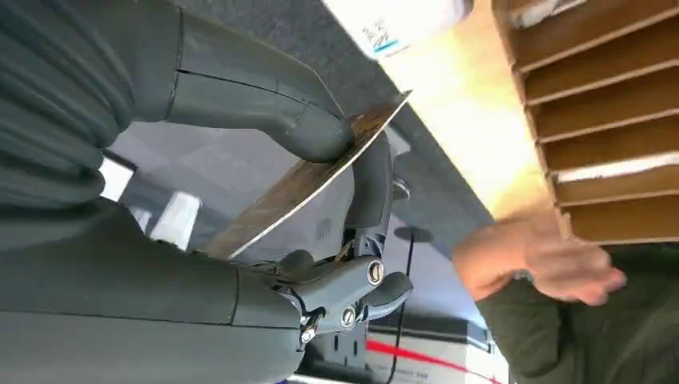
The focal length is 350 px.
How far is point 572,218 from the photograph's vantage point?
253 millimetres

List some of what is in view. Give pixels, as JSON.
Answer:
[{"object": "white sensor", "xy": [397, 21]}, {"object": "card", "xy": [308, 184]}]

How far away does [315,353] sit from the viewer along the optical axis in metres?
1.071
